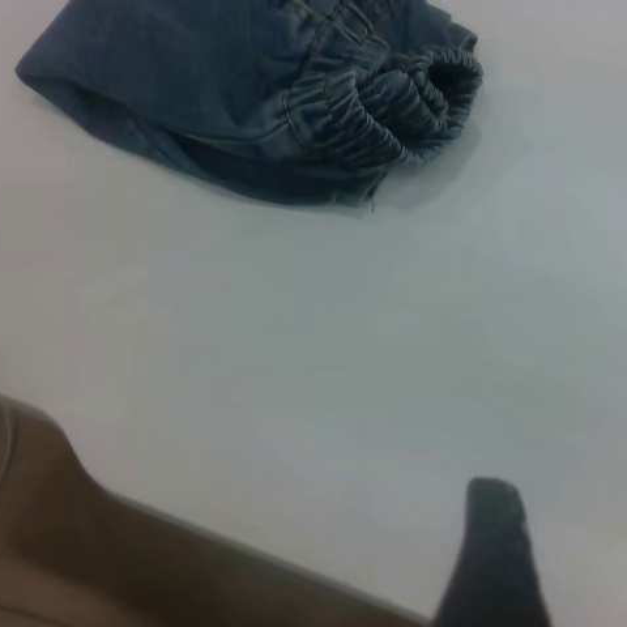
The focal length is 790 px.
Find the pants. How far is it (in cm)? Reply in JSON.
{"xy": [203, 93], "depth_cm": 47.6}
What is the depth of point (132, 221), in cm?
49.8
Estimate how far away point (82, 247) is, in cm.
48.9
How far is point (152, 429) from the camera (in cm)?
43.2
